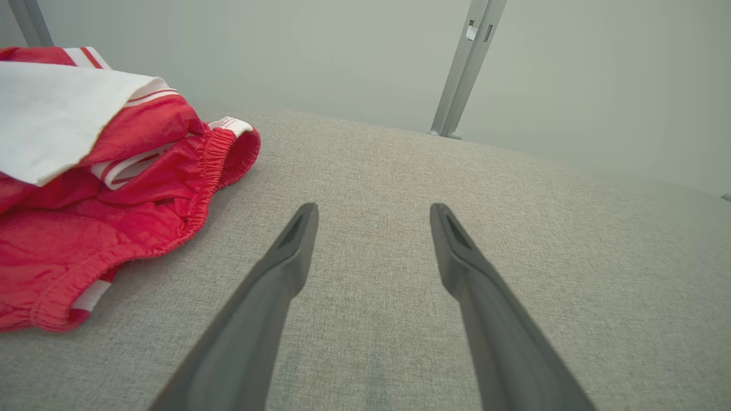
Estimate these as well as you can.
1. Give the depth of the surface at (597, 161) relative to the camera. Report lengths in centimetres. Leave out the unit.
77.1
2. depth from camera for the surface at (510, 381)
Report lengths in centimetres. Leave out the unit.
5.5
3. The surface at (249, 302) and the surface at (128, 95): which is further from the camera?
surface at (128, 95)
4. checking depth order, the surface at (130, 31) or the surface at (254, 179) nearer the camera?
surface at (254, 179)
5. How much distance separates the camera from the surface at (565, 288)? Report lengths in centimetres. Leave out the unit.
21.9
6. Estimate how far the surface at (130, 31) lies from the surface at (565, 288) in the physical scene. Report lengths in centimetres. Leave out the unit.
91.9
